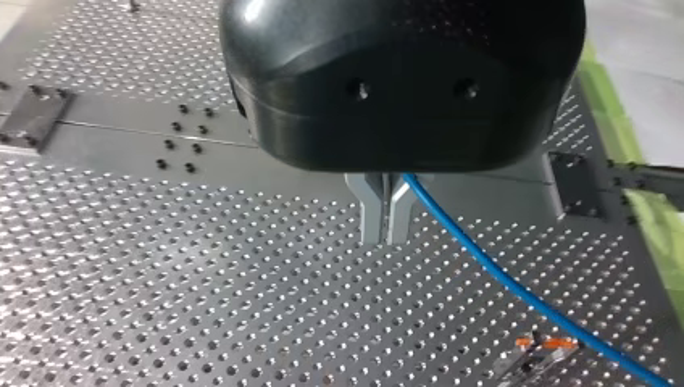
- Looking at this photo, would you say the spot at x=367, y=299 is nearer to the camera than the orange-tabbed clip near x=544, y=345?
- no
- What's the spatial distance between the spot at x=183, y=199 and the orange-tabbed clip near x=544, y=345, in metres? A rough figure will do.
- Approximately 0.37 m.
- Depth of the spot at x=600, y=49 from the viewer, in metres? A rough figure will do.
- 0.78 m.
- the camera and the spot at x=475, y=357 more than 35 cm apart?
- yes
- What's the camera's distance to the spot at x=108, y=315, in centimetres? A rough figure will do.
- Estimated at 43 cm.
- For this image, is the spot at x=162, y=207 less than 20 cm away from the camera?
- no
